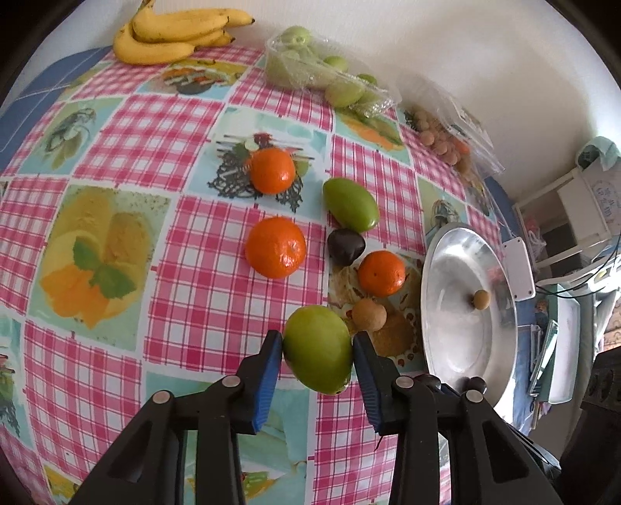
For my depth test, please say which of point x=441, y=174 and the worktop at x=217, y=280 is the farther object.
Point x=441, y=174 is farther.
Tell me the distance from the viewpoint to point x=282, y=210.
About 19.0 centimetres.
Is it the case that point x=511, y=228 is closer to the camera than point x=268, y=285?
No
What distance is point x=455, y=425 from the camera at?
Around 6.2 centimetres.
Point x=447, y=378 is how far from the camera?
Depth: 21.4 centimetres.
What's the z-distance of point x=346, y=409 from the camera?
About 16.4 centimetres.
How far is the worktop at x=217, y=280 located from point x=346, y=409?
That's roughly 13.7 centimetres.
